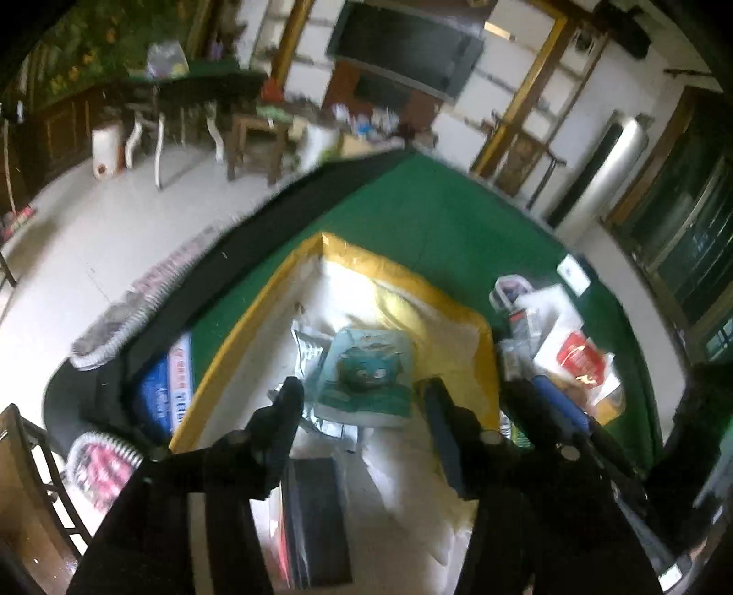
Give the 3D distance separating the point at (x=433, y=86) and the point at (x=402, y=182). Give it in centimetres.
They're about 236.8 cm apart.
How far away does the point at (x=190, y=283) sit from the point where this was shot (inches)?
That's 7.5 in.
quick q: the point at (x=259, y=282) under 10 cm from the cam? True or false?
False.
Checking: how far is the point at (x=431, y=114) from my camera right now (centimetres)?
About 207.2 cm from the camera.
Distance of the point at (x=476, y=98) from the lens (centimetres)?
Estimated at 182.0 cm.
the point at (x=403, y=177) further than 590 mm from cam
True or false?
False.
